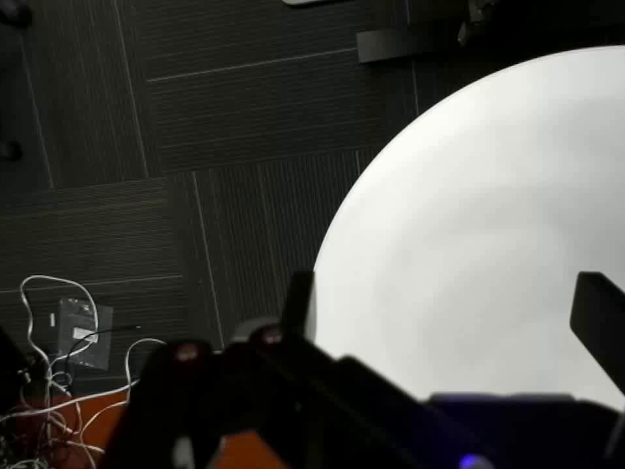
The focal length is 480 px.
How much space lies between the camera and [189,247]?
1.328 m

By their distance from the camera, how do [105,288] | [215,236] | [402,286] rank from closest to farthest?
1. [402,286]
2. [215,236]
3. [105,288]

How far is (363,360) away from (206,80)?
964mm

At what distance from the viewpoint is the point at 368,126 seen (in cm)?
116.9

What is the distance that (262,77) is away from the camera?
1206 millimetres

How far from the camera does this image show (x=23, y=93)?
1.352 m

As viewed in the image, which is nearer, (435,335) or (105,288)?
(435,335)

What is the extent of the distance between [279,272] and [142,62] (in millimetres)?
641

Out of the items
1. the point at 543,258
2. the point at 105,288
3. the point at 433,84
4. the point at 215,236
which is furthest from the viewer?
the point at 105,288

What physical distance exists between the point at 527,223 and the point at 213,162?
0.978 metres

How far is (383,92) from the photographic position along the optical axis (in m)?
1.150

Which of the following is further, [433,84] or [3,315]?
[3,315]

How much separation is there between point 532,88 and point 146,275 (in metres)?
1.212

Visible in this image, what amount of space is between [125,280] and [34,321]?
33.7 centimetres

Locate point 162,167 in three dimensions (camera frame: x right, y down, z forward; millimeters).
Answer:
(-394, -178, 1304)

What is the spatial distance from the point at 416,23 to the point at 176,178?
720mm

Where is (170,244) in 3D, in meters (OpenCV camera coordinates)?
(-0.383, 0.028, 1.340)

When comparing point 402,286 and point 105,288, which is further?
point 105,288

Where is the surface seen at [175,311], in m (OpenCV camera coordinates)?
(-0.381, 0.216, 1.376)

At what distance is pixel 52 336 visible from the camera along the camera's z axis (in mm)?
1489

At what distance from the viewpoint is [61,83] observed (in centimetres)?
132.4

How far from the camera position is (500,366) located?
1.580 ft

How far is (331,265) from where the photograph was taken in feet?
1.618
